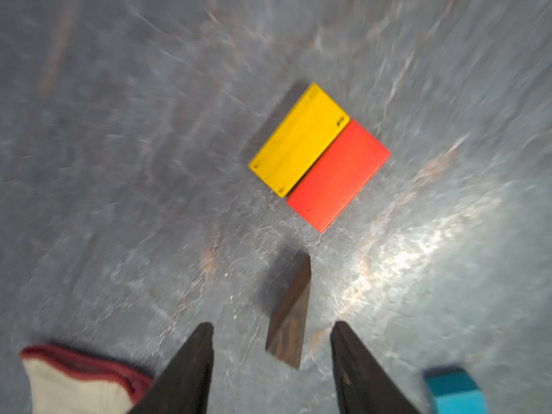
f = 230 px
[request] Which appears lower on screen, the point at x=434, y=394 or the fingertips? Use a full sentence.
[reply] In the camera image, the point at x=434, y=394 appears lower than the fingertips.
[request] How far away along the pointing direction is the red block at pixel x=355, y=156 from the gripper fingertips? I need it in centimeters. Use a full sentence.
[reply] Only counting the approach direction, the red block at pixel x=355, y=156 is forward of the fingertip plane by 7.0 centimeters.
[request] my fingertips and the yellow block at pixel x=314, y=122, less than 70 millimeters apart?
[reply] No.
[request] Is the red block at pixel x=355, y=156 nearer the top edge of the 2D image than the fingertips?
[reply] Yes.
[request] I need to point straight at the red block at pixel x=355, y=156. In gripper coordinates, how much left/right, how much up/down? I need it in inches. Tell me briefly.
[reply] Go 2.0 inches to the right and 2.0 inches up.
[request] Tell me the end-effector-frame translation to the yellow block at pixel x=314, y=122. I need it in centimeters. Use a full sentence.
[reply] Go 2.7 centimeters to the right, 6.6 centimeters up and 7.8 centimeters forward.
